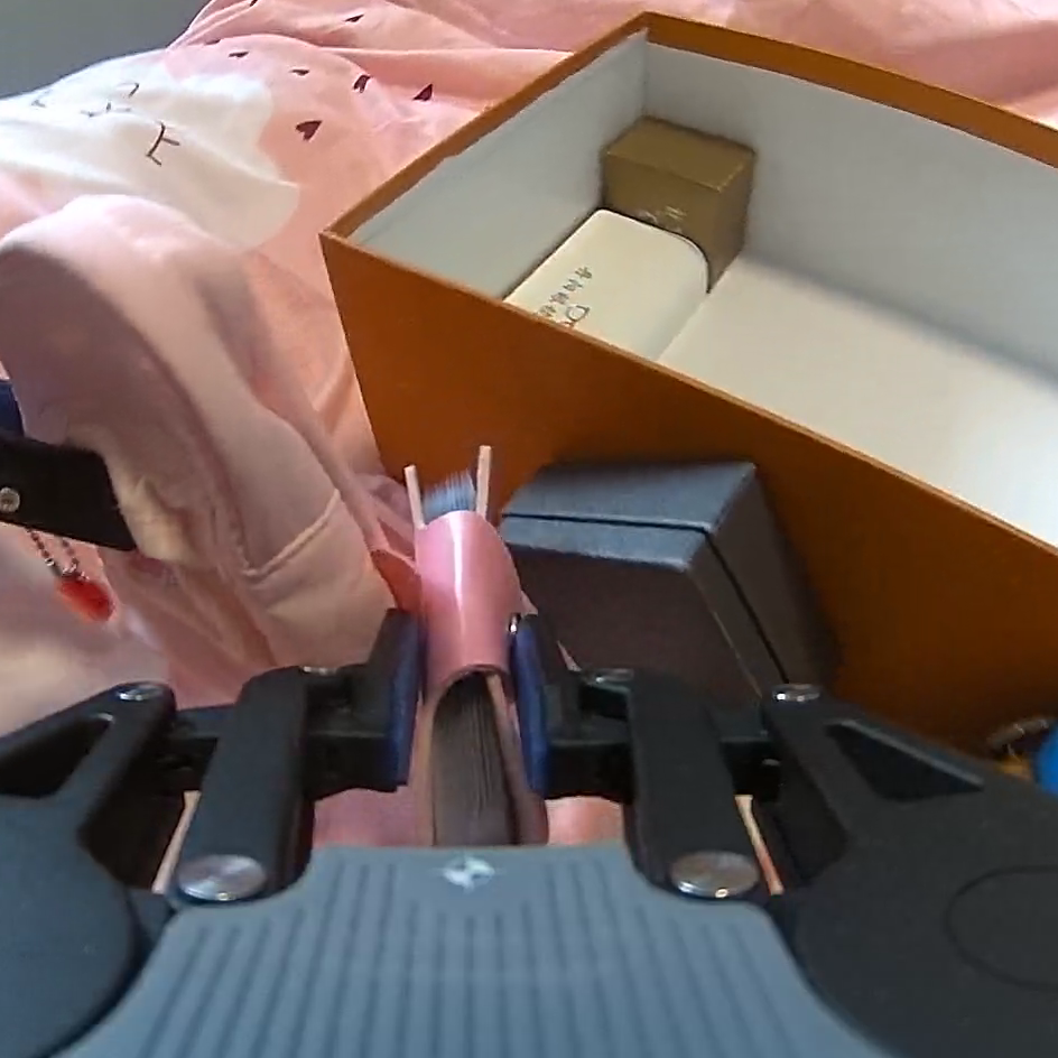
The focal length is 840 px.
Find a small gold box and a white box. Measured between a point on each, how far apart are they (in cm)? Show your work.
Small gold box: pixel (681, 178), depth ≈ 35.7 cm
White box: pixel (609, 293), depth ≈ 35.1 cm
Offset across the image ≈ 6.5 cm
Depth offset = 35.7 − 35.1 = 0.6 cm
Distance = √(offset across the image² + depth offset²) = √(6.5² + 0.6²) = 6.5 cm
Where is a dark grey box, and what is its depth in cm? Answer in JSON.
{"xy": [666, 567], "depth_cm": 18.1}
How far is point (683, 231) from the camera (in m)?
0.37
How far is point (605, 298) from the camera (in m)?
0.35
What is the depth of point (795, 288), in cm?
38.4
